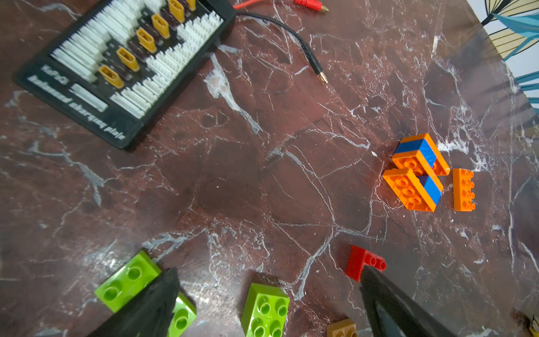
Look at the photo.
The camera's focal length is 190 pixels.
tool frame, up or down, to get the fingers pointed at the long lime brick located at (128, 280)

down

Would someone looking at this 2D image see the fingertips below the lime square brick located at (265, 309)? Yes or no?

no

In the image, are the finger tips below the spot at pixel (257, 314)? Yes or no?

no

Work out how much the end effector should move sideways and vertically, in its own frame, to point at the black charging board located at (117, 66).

left: 103 mm, up: 88 mm

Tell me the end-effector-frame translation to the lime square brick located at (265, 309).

left: 2 mm, down: 77 mm, forward: 26 mm

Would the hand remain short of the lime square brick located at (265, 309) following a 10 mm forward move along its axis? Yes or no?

yes

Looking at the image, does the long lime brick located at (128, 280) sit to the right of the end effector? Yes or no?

no

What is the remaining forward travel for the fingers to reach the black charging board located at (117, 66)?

81 mm

